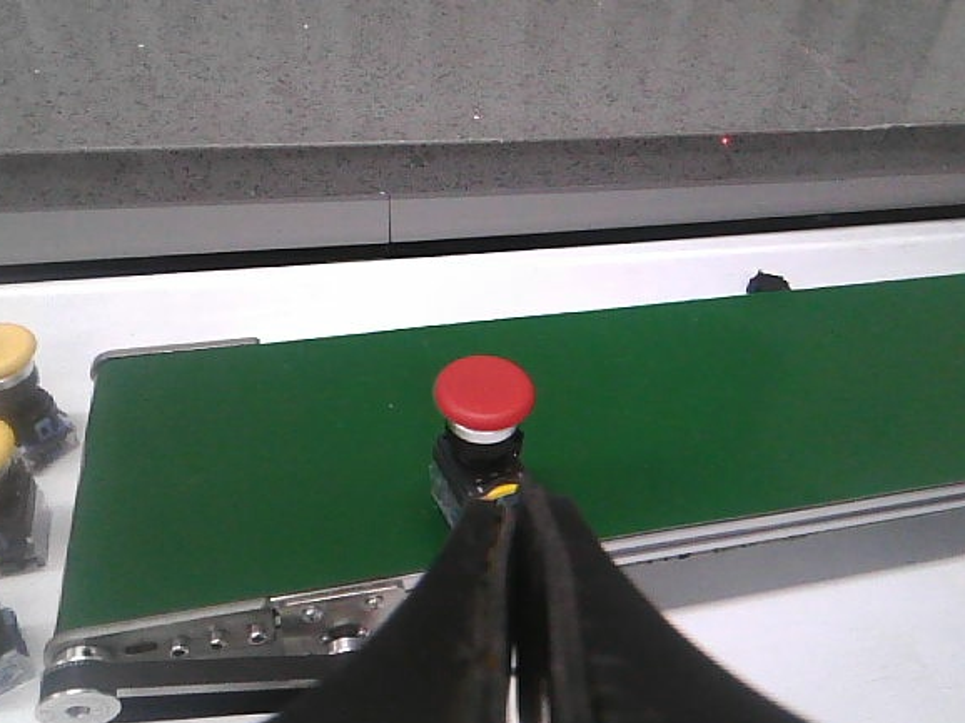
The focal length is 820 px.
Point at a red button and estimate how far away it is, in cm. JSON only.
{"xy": [483, 393], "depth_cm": 30.7}
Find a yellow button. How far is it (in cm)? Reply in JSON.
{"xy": [4, 343], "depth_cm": 39.9}
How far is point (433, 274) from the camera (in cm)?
58.7
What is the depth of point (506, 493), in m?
0.33
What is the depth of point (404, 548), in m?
0.34
